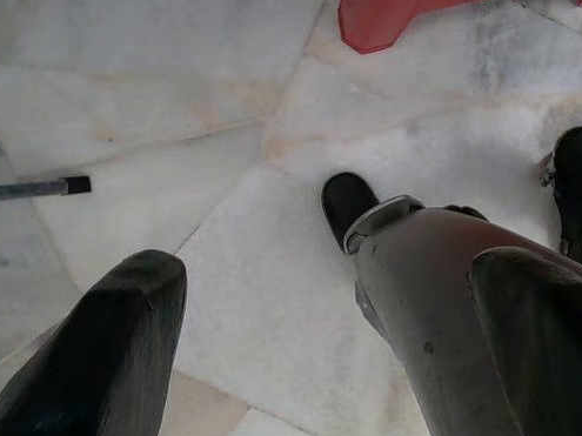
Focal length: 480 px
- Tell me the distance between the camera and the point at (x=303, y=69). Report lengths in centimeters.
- Roughly 60.5 centimeters
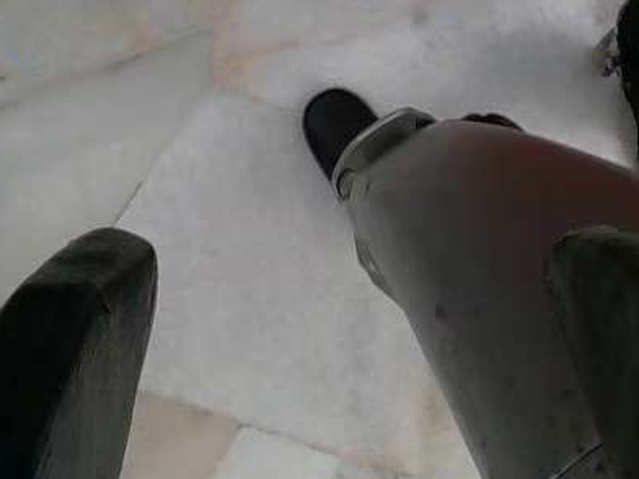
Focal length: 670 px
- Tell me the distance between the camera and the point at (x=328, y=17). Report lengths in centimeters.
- Roughly 58.8 centimeters
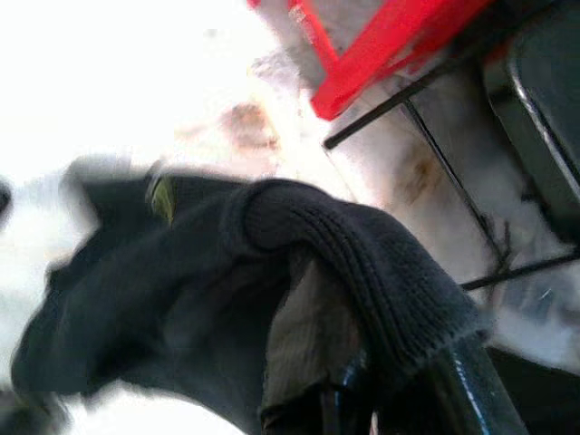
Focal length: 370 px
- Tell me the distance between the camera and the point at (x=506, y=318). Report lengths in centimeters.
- Roughly 84.4 centimeters
